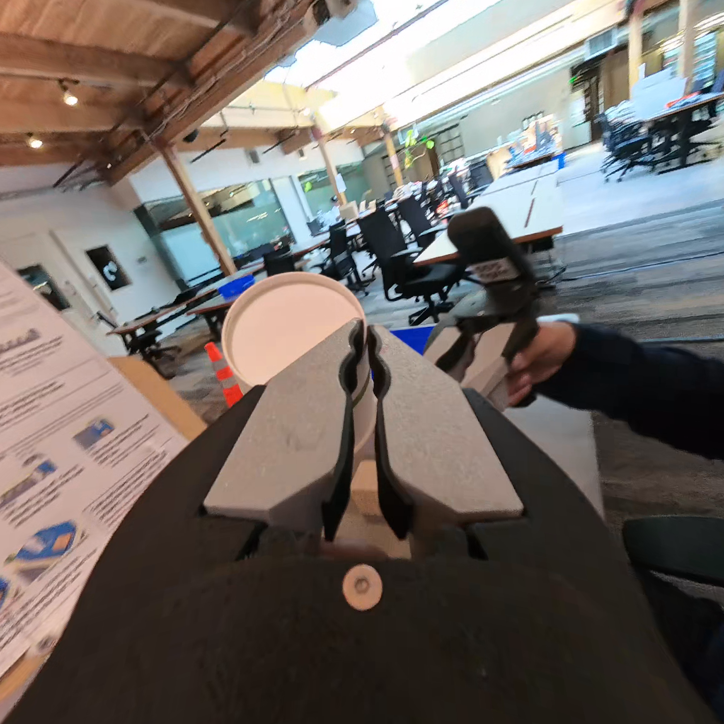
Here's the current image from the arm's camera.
Prompt: Please tell me the depth of pixel <667, 317> as seen from the camera. I need it in m. Tell me briefly.
Response: 1.87 metres, roughly.

Prompt: Measure the straight-line distance from pixel <5, 682> to pixel <251, 501>. I need it in m. Tell me briefly.
Response: About 0.49 metres apart.

Prompt: what is distance between pixel <190, 376> and pixel <180, 305>
I need it in m. Tell me briefly.
Response: It's about 0.89 metres.

Prompt: In terms of distance to the camera, which is greater: pixel <713, 506> or pixel <5, 682>? Tell me briefly.
Response: It's pixel <713, 506>.

Prompt: Estimate depth: pixel <190, 376>. I need it in m. Tell me briefly.
Response: 4.04 metres, roughly.

Prompt: Give an estimate of the distance between pixel <713, 506> and pixel <667, 317>. I need it in m. Tell me briefly.
Response: About 1.28 metres.

Prompt: What is the depth value of pixel <700, 269>? I need it in m. Tell me briefly.
Response: Maybe 2.17 metres.

